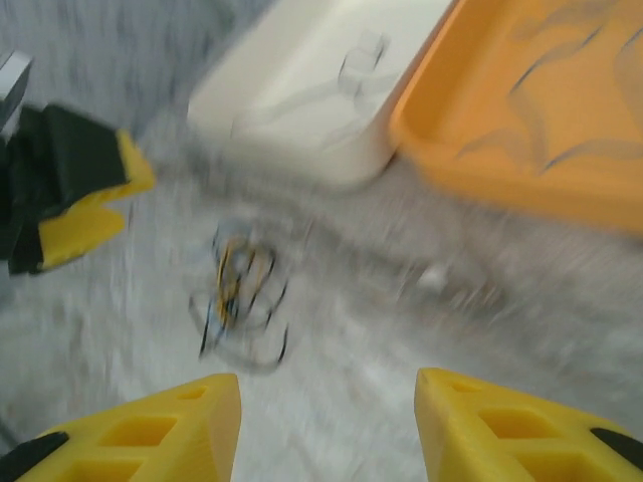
> What move in the plane perpendicular to the gripper's axis makes the tool tip face the shallow orange plastic tray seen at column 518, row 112 head-on in meters?
Go 0.187m to the right and 0.025m up.
> How far in front of the end effector tip, along its axis, is the shallow orange plastic tray in meters?
Around 0.317m forward.
